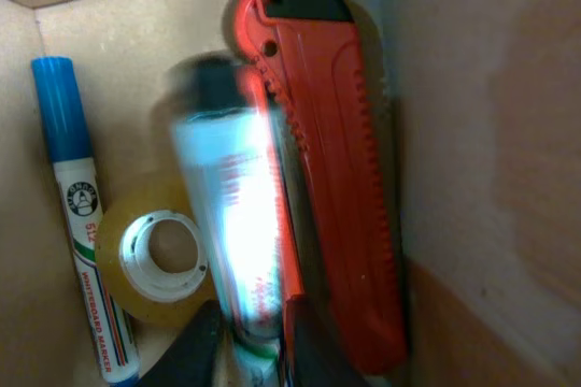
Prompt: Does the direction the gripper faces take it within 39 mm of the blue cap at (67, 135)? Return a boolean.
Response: False

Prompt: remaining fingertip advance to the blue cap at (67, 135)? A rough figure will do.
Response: 6 cm.

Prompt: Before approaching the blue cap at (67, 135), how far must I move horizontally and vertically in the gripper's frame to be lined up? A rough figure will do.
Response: 7 cm to the left, then 3 cm up.

